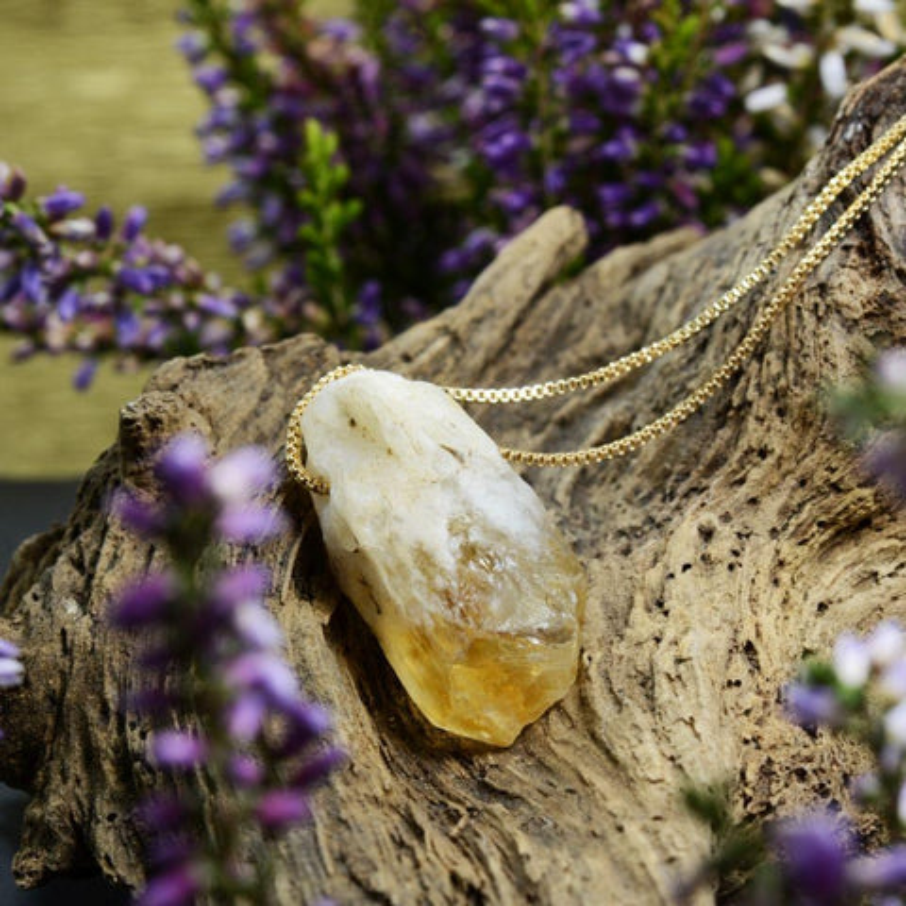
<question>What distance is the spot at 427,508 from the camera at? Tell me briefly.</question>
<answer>The spot at 427,508 has a depth from the camera of 175 mm.</answer>
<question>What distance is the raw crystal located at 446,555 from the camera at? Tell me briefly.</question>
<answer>The raw crystal located at 446,555 has a depth from the camera of 172 mm.</answer>
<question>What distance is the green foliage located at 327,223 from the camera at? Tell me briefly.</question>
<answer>The green foliage located at 327,223 has a depth from the camera of 236 mm.</answer>
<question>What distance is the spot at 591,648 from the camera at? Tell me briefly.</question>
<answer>The spot at 591,648 has a depth from the camera of 179 mm.</answer>
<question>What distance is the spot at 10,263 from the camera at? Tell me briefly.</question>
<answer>The spot at 10,263 has a depth from the camera of 221 mm.</answer>
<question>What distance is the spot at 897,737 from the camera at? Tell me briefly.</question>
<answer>The spot at 897,737 has a depth from the camera of 145 mm.</answer>
